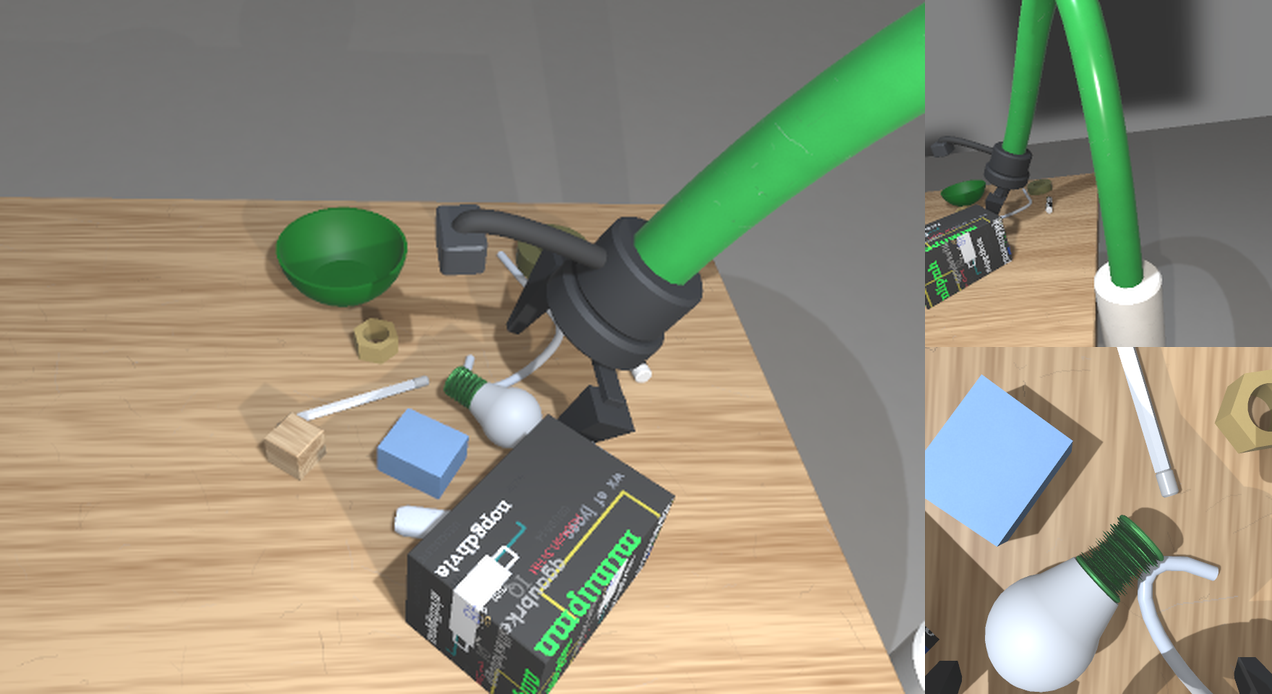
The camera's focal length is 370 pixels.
When you look at this picture and think about how far things are from the camera, which would you say is nearer, the bulb at pixel (1064, 611) or the spot at (1137, 411)? Answer in a sentence.
=> The bulb at pixel (1064, 611) is the nearer one.
Report the depth value at the block at pixel (989, 462). (Unit: centimeters) Tell me briefly.
=> 14 cm.
From the camera, how far is the pencil at pixel (1148, 421)? (Unit: centimeters) Answer in a sentence.
=> It's 16 cm away.
Which is the far one, the spot at (1077, 558) or the spot at (1269, 658)? Answer in a sentence.
=> That would be the spot at (1269, 658).
Is the spot at (1221, 372) in excess of 40 cm from the lens? Answer yes or no.
=> no
Camera-to-spot at (933, 642) range? (Unit: centimeters) Answer in a sentence.
=> That's 16 cm.
